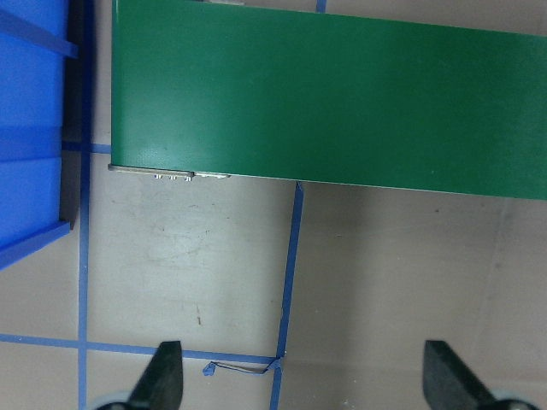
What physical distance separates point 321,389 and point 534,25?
1.586 ft

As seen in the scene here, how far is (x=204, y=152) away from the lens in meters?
0.368

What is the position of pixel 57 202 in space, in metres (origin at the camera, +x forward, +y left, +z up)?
(0.436, 0.240, 0.004)

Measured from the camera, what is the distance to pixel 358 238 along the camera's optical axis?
18.22 inches

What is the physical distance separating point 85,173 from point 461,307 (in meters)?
0.467

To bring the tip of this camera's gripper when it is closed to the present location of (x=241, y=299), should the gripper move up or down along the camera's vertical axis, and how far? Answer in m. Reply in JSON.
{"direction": "down", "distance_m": 0.054}

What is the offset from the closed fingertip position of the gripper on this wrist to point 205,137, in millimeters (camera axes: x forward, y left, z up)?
(206, 77, 122)

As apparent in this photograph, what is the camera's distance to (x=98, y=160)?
439 mm

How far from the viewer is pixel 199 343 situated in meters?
0.483

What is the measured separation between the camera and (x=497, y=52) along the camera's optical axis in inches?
14.15

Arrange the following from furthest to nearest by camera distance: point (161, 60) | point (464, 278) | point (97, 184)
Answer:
point (464, 278)
point (97, 184)
point (161, 60)

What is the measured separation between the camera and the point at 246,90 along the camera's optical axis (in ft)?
1.183

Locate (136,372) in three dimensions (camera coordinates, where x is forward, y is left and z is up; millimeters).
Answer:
(488, 172, -205)

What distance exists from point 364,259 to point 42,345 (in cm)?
40.2

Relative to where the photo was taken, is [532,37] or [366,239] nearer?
[532,37]

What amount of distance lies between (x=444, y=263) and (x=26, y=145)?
0.459 m

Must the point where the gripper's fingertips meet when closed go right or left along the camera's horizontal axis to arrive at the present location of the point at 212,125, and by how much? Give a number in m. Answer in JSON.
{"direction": "left", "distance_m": 0.071}

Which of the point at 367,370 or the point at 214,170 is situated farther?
the point at 367,370

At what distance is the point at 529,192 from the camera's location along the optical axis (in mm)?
381

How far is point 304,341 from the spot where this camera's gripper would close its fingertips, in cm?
34.3

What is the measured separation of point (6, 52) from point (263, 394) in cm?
45.0

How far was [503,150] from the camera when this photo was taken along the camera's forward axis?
0.375 meters

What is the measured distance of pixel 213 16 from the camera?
1.140ft

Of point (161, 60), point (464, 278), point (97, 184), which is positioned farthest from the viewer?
point (464, 278)

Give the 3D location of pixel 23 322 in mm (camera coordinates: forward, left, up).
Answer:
(473, 302, -139)

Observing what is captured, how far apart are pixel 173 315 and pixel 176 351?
1.175ft

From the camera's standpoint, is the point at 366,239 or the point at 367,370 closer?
the point at 366,239
